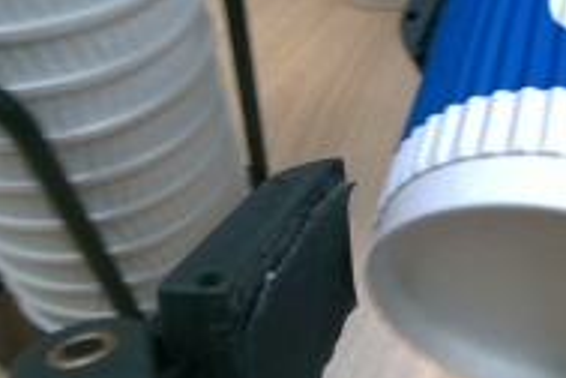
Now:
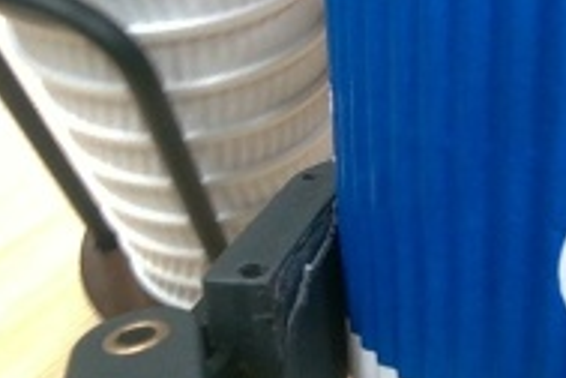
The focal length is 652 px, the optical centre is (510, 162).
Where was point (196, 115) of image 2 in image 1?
[80, 159]
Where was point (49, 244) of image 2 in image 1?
out of view
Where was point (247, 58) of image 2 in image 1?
[127, 104]
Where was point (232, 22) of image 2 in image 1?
[109, 74]
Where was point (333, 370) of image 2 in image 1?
on the gripper
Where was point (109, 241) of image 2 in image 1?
out of view
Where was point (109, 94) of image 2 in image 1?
out of view
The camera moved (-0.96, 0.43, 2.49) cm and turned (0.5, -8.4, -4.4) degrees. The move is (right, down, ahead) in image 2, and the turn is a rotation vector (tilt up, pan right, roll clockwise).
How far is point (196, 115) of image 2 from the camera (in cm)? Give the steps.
Same point in image 1: (80, 159)
Lens distortion: small
With the camera's turn undone = (80, 159) rotated by (-0.5, 8.4, 4.4) degrees = (207, 138)
Shift in y = 138 - 115 = 23 px
Pixels from centre = 138 - 162 = -24 px
Depth = (focal length * move down - pixels from centre * move ahead) / shift = (652 * 0.43 - (-24) * 2.49) / 23 = (280.36 - (-59.76)) / 23 = 340.12 / 23 = 14.8 cm
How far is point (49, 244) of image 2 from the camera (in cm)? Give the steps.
Same point in image 1: out of view, so can't triangulate
Depth by eye ≈ 23.1 cm
